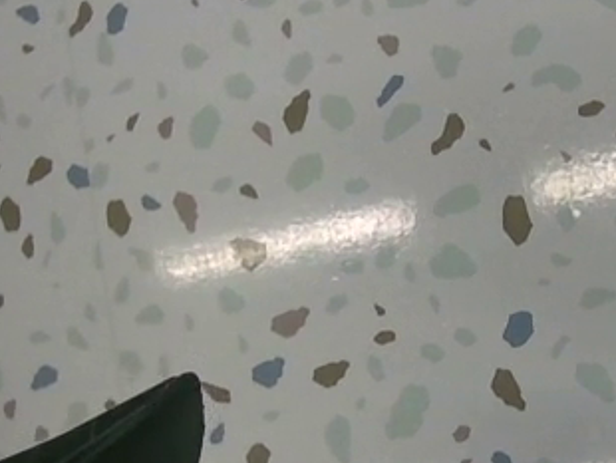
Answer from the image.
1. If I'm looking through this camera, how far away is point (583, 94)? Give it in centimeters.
30.8 cm.
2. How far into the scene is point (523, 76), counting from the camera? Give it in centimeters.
31.9 cm.
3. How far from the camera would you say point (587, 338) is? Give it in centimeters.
30.2 cm.
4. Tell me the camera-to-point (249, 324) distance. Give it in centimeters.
37.5 cm.
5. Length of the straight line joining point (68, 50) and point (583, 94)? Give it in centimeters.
26.4 cm.
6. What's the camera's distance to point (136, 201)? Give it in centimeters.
40.8 cm.
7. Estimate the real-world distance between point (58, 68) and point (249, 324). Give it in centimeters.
17.1 cm.
